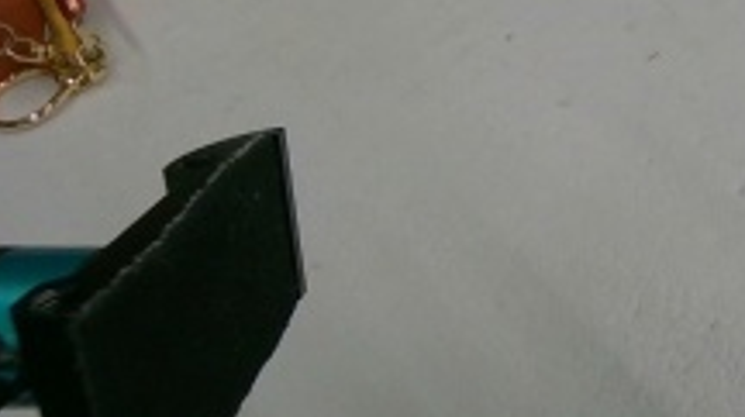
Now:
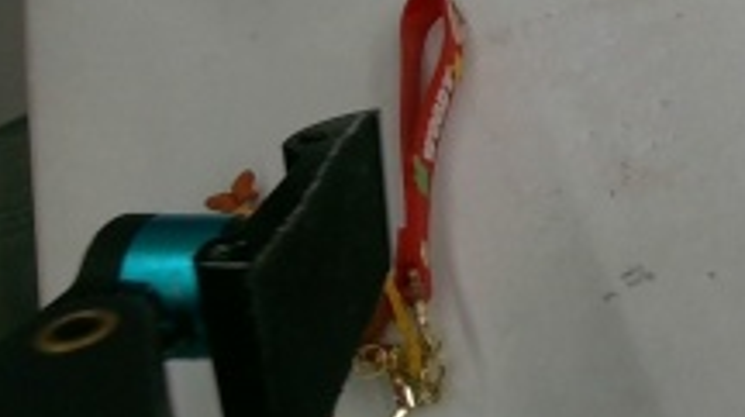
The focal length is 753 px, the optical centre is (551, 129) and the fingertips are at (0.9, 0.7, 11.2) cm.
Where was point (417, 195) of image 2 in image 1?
out of view
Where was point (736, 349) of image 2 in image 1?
out of view
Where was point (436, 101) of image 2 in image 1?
out of view
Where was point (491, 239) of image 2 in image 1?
out of view
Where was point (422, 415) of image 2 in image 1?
[86, 94]
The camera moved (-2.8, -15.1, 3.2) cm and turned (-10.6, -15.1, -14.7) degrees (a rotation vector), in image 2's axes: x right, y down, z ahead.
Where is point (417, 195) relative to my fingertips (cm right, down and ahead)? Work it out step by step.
In image 1: out of view, so can't triangulate
Depth by eye ≈ 21.0 cm
Right of the camera = (x − centre x) × depth ÷ focal length = (417 − 551) × 21.0 ÷ 753 = -3.7 cm
Down from the camera = (y − centre y) × depth ÷ focal length = (195 − 129) × 21.0 ÷ 753 = 1.8 cm
From the fingertips = (right, down, depth) − fingertips = (-3.7, 1.8, 21.0) − (0.9, 0.7, 11.2) = (-4.6, 1.1, 9.8) cm
Is that point where the fingertips would close? no
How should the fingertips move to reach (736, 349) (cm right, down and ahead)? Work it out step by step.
In image 1: out of view, so can't triangulate
Depth by eye ≈ 20.0 cm
Right of the camera = (x − centre x) × depth ÷ focal length = (736 − 551) × 20.0 ÷ 753 = 4.9 cm
Down from the camera = (y − centre y) × depth ÷ focal length = (349 − 129) × 20.0 ÷ 753 = 5.8 cm
From the fingertips = (right, down, depth) − fingertips = (4.9, 5.8, 20.0) − (0.9, 0.7, 11.2) = (4.0, 5.1, 8.8) cm
Is that point where the fingertips would close? no
